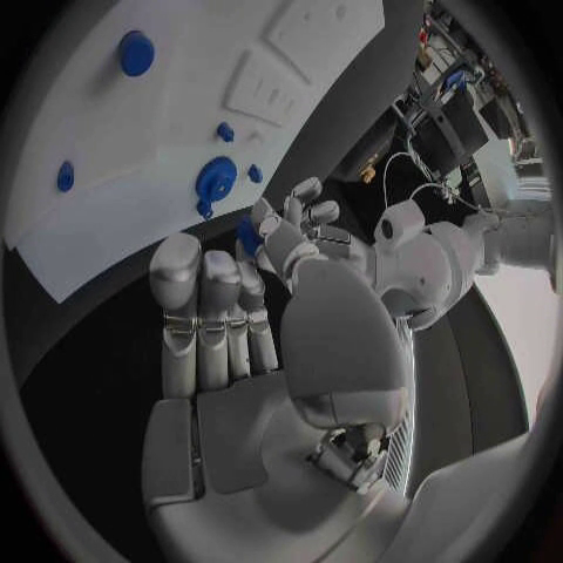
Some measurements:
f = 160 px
| camera distance pixel (242, 191) minus the round blue disc at (216, 178) | 10 centimeters |
| 3D distance between pixel (201, 169) and the round blue disc at (216, 178) | 2 centimeters |
| viewer distance to pixel (135, 266) | 19 centimeters |
| pixel (202, 117) z-depth | 11 centimeters |
| pixel (344, 205) z-depth | 233 centimeters |
